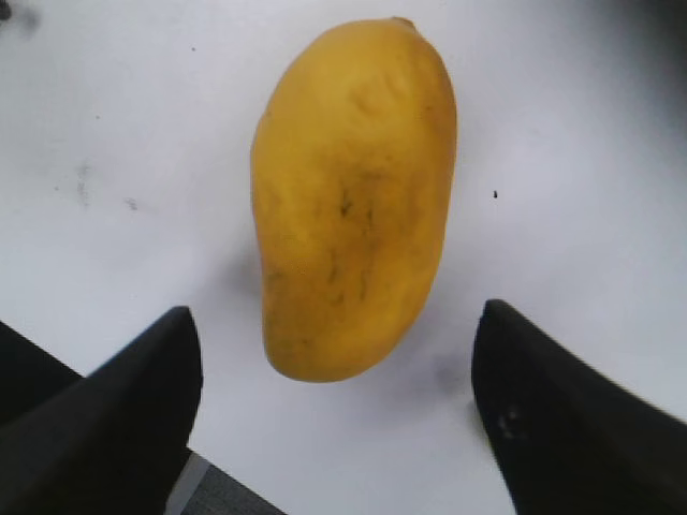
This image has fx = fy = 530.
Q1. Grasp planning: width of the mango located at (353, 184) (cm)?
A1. 5.8 cm

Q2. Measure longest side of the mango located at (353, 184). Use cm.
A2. 10.9 cm

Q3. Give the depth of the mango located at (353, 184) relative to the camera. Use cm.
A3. 14.1 cm

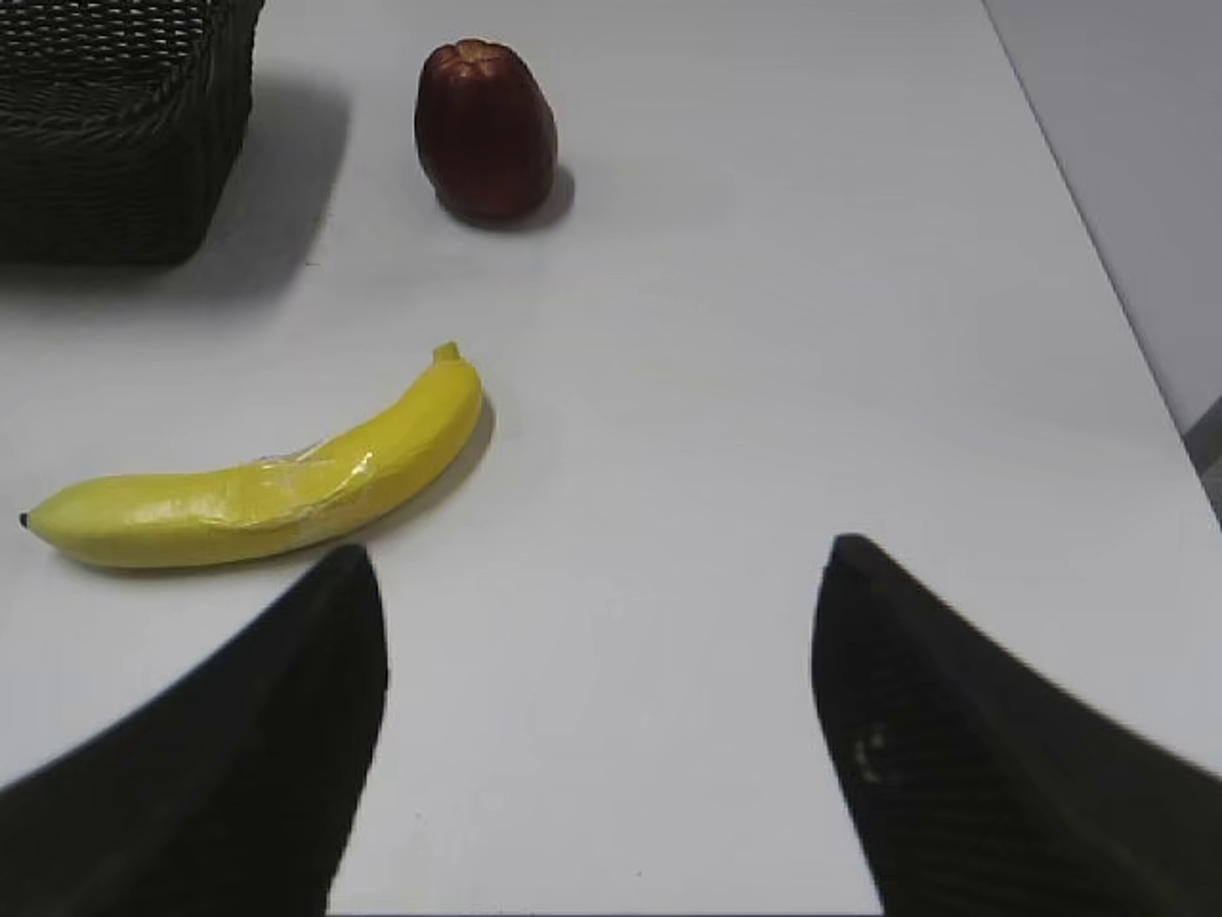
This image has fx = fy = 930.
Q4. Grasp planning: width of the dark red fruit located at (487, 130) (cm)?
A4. 7.1 cm

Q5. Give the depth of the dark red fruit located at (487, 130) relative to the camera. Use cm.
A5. 45.7 cm

